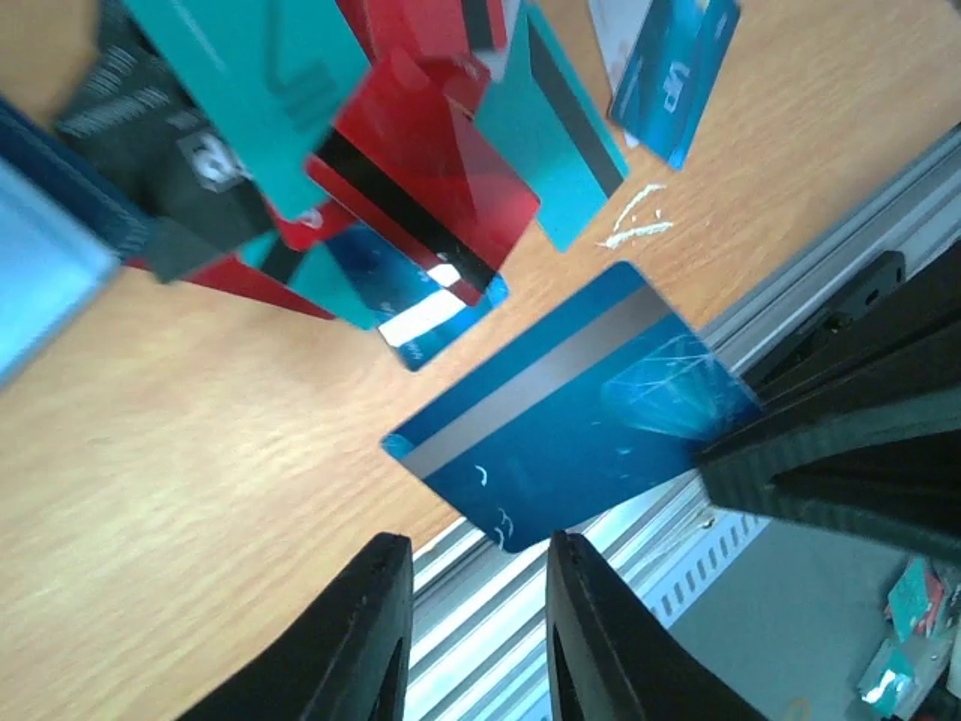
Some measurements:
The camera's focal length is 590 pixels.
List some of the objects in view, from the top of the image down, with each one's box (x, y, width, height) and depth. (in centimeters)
red plastic card: [308, 51, 231, 254], 20.7 cm
red plastic card: [417, 56, 74, 61], 21.6 cm
red plastic card: [264, 198, 92, 53], 20.1 cm
red plastic card: [128, 255, 205, 65], 19.1 cm

